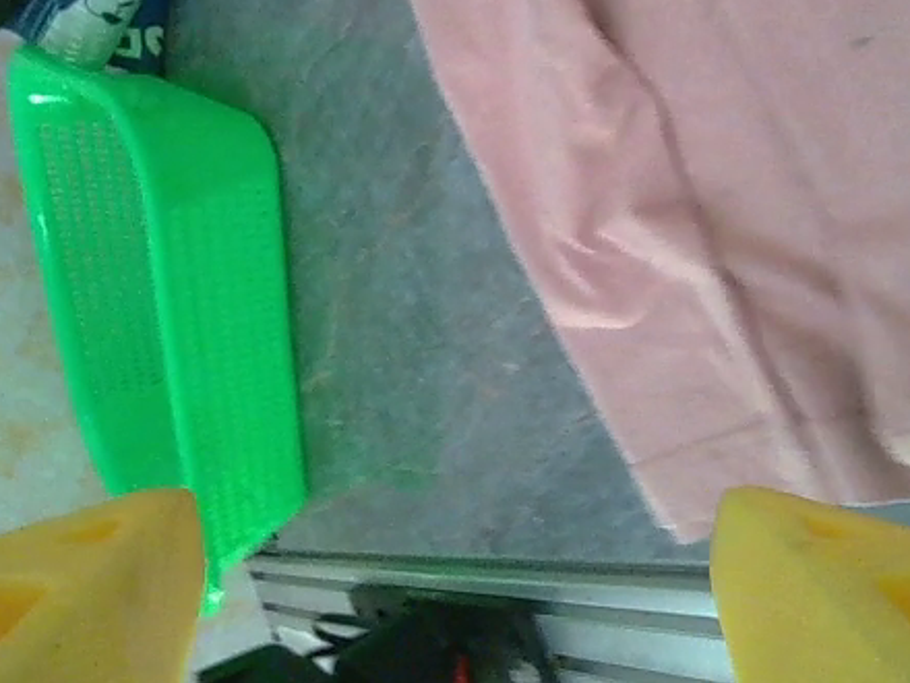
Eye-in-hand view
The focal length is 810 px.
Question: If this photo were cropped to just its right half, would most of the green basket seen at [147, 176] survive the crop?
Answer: no

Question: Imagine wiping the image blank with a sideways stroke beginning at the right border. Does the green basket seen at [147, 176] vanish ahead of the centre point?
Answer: no

